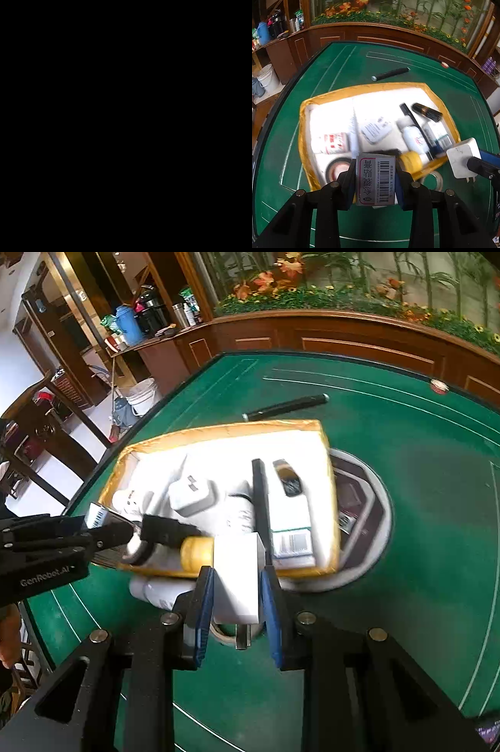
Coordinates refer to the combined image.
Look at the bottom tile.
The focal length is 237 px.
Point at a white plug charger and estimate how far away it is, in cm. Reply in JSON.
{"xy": [192, 495], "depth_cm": 26.8}
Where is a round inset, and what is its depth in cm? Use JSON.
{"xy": [365, 513], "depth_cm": 23.0}
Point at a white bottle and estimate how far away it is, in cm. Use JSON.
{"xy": [157, 592], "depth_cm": 21.5}
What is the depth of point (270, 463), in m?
0.28
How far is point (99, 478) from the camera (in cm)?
41.2
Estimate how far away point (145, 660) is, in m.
0.05
